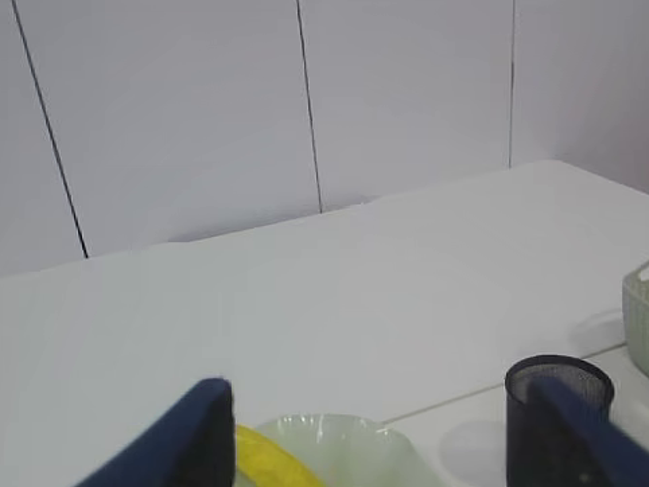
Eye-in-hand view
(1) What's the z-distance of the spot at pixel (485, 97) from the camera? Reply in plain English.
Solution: Roughly 1196 mm from the viewpoint.
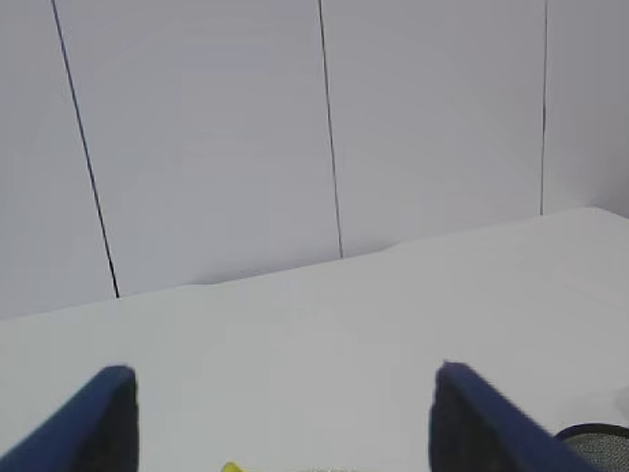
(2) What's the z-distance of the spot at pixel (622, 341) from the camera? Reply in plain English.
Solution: Roughly 848 mm from the viewpoint.
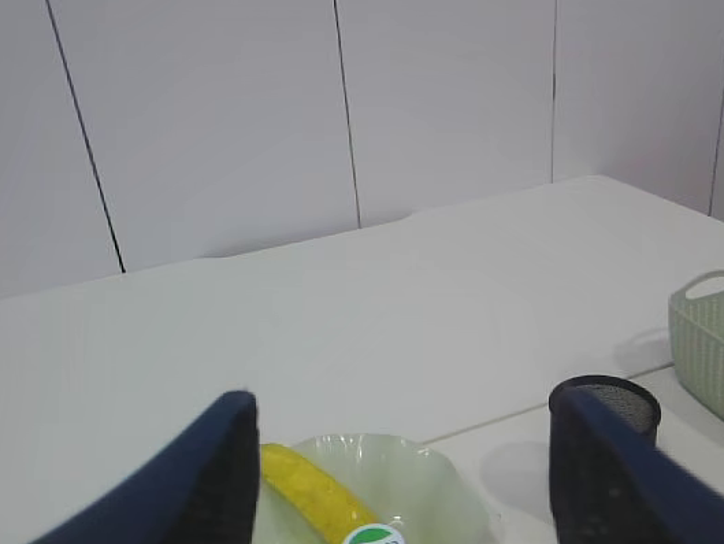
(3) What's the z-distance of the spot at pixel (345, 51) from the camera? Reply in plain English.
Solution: Roughly 1049 mm from the viewpoint.
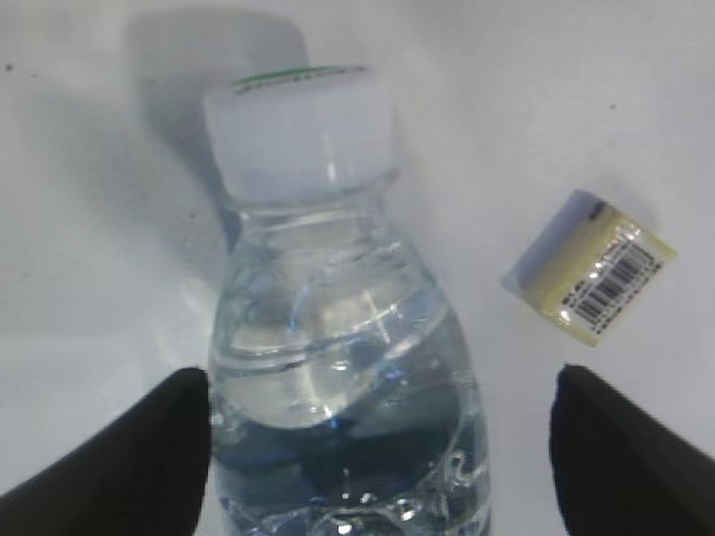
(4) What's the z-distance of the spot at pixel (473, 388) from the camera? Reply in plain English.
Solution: Roughly 175 mm from the viewpoint.
